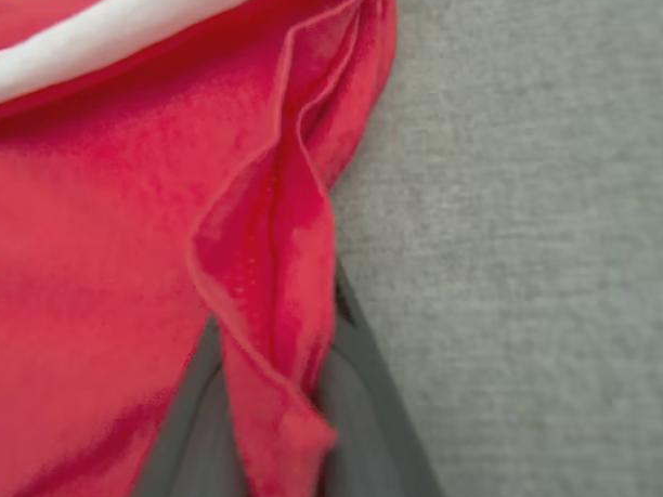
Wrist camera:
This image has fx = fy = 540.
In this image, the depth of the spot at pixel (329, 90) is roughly 0.104 meters.
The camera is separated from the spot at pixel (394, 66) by 0.118 meters.
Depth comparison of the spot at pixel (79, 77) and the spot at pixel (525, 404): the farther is the spot at pixel (79, 77).
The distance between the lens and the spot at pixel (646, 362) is 0.084 meters.
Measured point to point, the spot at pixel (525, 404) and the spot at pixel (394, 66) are 0.073 meters apart.
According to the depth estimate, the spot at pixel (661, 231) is 0.092 meters from the camera.
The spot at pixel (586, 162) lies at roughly 0.099 meters from the camera.
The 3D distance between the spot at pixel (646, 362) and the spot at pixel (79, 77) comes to 0.116 meters.
